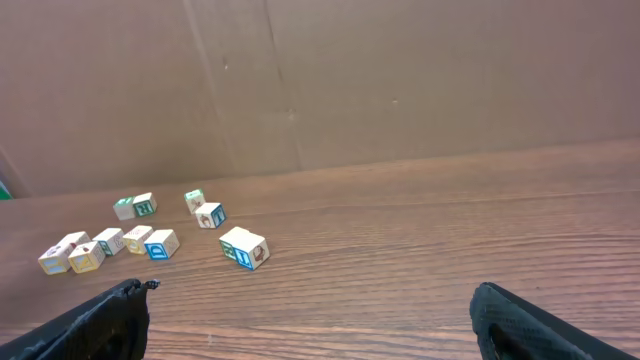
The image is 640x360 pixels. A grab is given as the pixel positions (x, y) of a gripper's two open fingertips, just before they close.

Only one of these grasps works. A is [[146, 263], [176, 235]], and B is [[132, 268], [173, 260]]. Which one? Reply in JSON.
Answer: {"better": "A", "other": "misses"}

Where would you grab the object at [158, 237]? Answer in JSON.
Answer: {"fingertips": [[144, 253], [180, 247]]}

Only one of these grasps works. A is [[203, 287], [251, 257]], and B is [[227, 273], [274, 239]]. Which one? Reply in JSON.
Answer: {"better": "B", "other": "finger_hits_object"}

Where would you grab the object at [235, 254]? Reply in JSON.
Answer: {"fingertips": [[223, 271], [270, 237]]}

